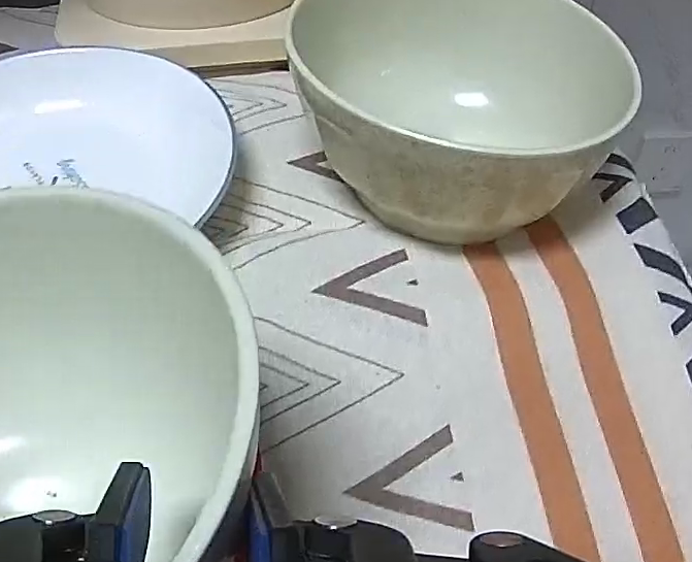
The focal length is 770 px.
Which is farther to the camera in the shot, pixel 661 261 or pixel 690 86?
pixel 690 86

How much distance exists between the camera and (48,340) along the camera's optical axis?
0.608ft

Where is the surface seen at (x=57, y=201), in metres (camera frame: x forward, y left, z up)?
(0.171, 0.068, 0.019)

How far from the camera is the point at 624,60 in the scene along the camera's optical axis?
0.311 m

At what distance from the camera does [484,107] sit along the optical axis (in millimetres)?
373

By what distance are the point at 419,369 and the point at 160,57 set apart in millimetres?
218

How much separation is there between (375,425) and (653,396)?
0.372 feet

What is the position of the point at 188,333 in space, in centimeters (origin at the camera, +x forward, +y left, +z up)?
(16.6, 3.5, -1.2)

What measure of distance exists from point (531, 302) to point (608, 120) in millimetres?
84

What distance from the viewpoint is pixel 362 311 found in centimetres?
29.8

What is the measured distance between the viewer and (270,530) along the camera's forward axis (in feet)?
0.330

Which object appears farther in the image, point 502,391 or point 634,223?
point 634,223

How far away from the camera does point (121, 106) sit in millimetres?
357

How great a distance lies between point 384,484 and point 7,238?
0.147 metres

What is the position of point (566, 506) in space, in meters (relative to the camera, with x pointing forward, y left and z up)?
(0.253, -0.079, -0.077)

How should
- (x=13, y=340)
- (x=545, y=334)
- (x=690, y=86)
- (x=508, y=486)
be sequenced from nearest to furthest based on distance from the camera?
(x=13, y=340) < (x=508, y=486) < (x=545, y=334) < (x=690, y=86)

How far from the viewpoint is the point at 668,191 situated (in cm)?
88.2

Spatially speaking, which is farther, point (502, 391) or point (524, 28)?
point (524, 28)

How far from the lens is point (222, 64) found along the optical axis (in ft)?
1.292

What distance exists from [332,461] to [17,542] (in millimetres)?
181

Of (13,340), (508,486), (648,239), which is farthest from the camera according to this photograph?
(648,239)

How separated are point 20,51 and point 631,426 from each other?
0.379m

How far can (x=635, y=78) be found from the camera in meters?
0.298
